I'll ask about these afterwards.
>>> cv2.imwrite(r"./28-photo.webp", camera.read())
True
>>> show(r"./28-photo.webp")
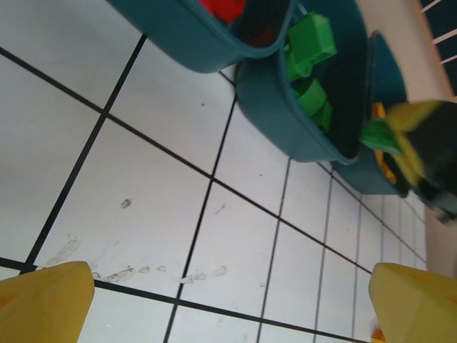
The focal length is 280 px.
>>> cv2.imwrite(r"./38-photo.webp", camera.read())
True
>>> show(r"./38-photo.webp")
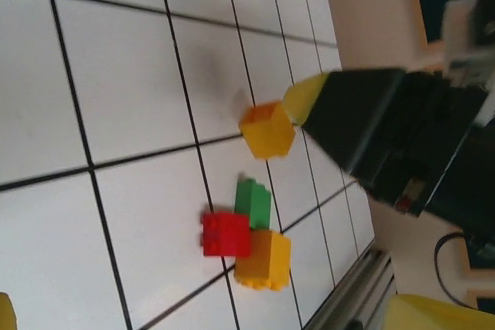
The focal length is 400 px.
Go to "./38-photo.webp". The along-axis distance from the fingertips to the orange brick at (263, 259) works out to 0.17 m.
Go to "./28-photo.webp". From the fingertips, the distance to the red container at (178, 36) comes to 0.17 m.
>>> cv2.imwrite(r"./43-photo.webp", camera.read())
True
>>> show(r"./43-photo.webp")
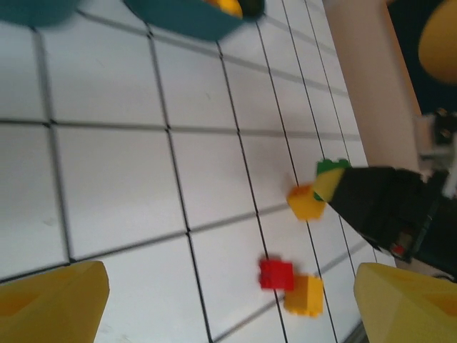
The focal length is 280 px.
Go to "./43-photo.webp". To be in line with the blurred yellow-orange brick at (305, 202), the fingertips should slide 0.10 m right.
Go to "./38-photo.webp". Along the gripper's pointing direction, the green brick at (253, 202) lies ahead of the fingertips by 0.21 m.
